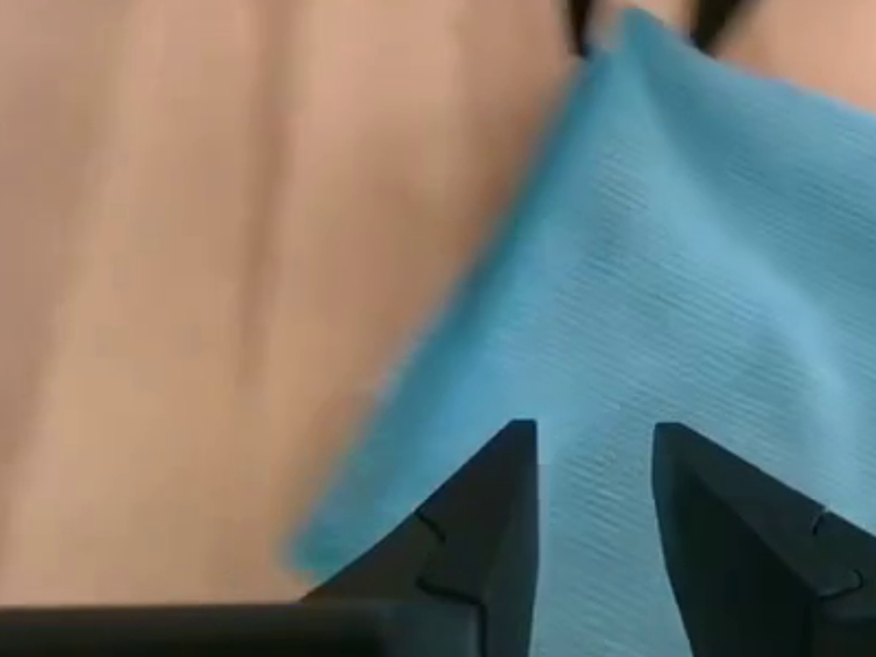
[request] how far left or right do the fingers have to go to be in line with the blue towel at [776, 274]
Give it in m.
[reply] 0.044 m right
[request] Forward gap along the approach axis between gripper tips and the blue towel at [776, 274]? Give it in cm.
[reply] ~6.7 cm
